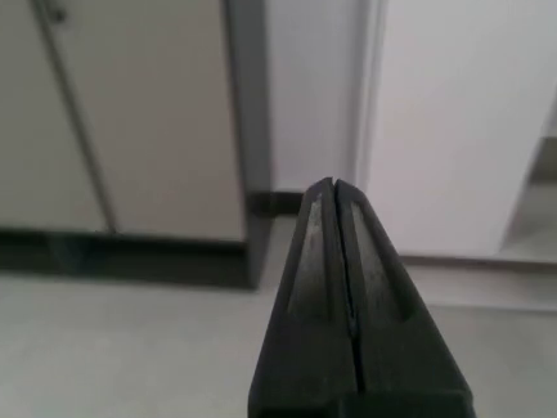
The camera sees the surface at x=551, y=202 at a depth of 81 centimeters.
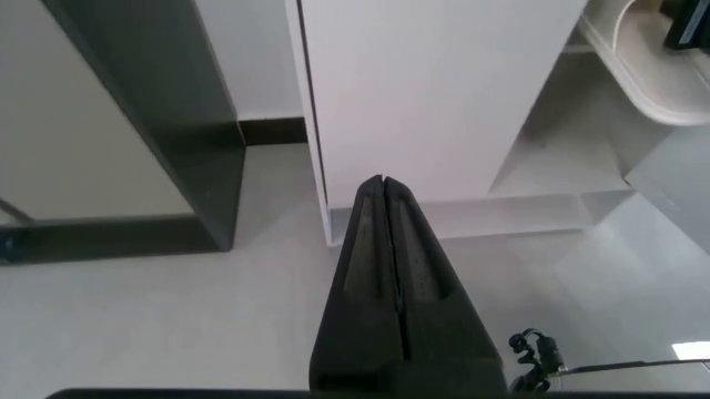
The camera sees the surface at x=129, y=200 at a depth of 50 centimeters.
